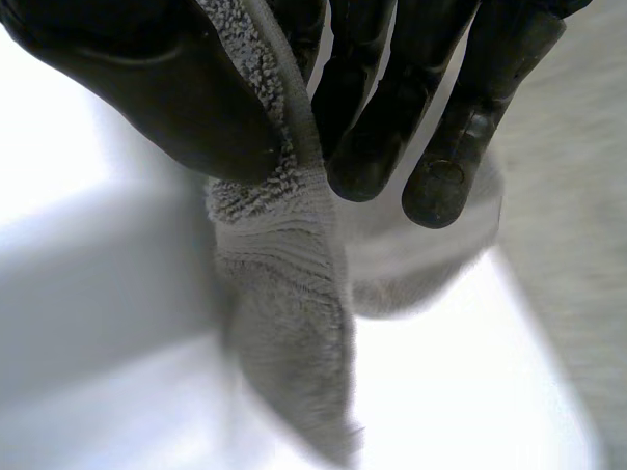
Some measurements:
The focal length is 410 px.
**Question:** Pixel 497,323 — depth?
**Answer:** ~19.8 inches.

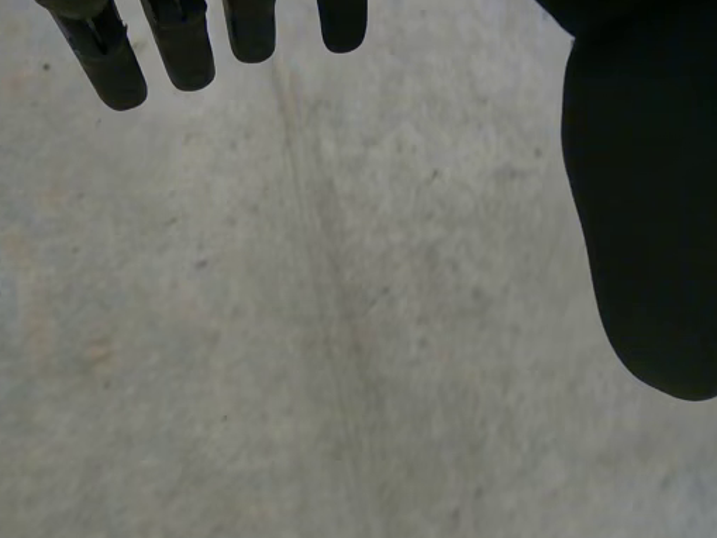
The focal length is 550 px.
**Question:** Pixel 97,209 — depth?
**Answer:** ~23.7 inches.

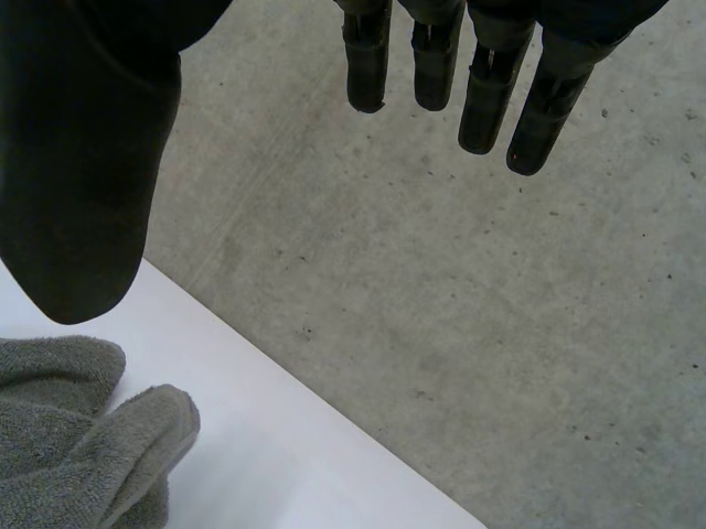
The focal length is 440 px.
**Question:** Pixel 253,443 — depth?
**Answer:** ~20.4 inches.

